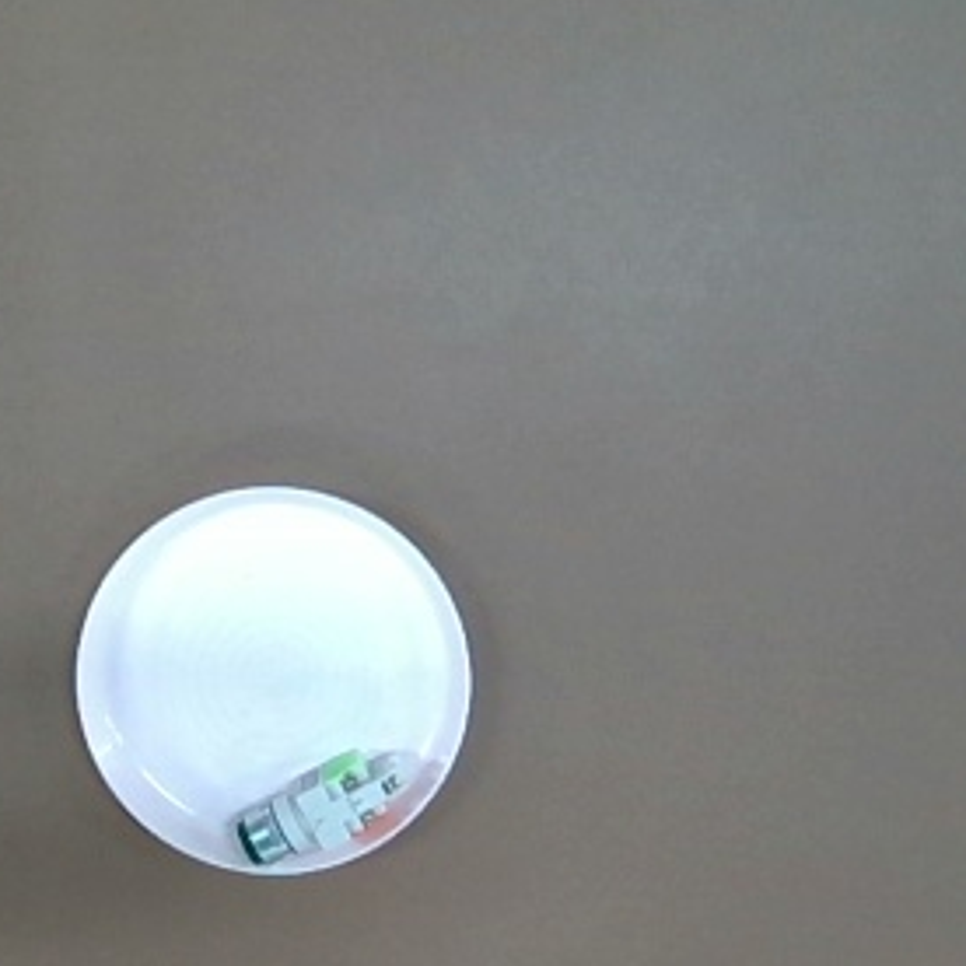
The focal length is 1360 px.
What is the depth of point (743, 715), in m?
0.653
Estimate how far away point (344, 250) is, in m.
0.618
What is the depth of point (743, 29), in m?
0.601
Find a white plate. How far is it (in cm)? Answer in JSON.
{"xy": [274, 635], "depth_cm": 64.6}
